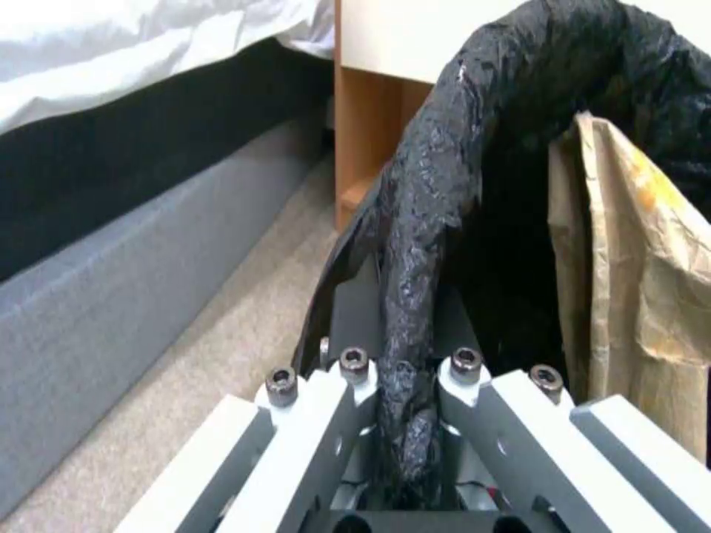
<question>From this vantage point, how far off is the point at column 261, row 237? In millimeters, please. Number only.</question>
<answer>800</answer>
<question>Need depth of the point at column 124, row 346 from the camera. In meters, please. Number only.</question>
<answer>0.508</answer>
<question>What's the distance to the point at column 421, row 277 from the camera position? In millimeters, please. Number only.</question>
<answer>96</answer>
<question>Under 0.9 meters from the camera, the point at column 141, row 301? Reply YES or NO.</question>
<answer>YES</answer>
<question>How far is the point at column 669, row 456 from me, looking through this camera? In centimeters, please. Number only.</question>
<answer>6.6</answer>
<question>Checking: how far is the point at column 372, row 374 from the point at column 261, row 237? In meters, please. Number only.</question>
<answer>0.742</answer>
